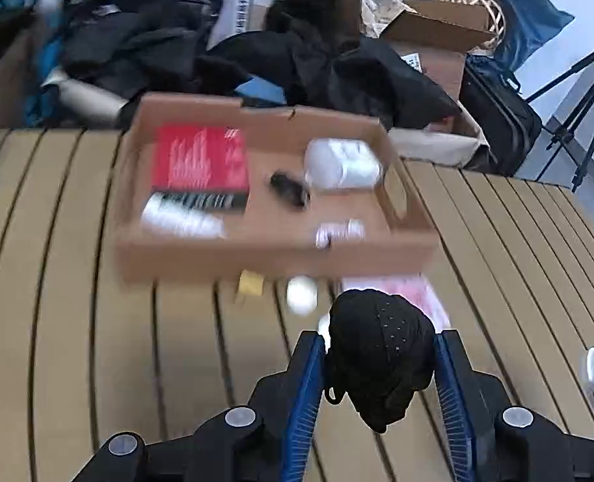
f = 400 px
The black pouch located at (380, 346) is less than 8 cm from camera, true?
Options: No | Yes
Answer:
No
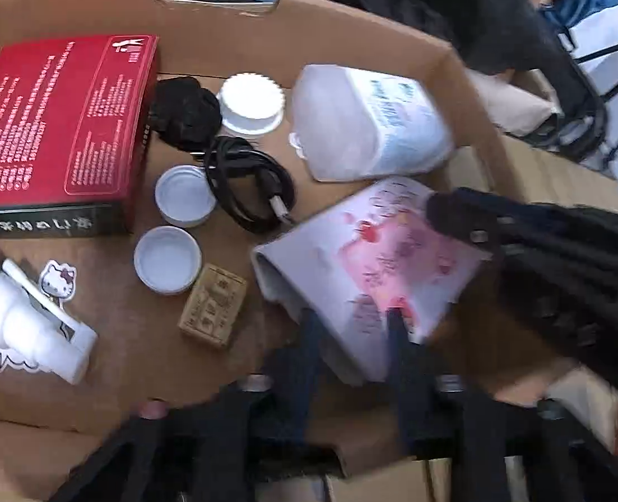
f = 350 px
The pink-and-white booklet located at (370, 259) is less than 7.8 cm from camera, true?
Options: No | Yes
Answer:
No
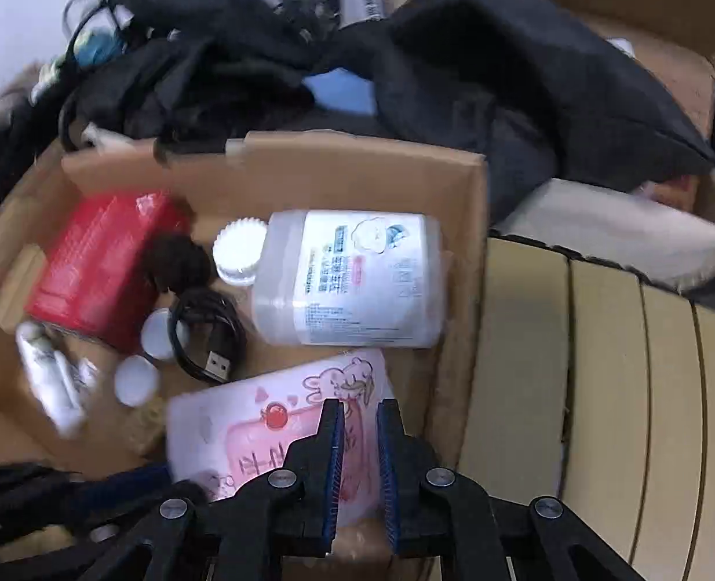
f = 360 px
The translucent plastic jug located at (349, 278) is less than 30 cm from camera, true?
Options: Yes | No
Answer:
Yes
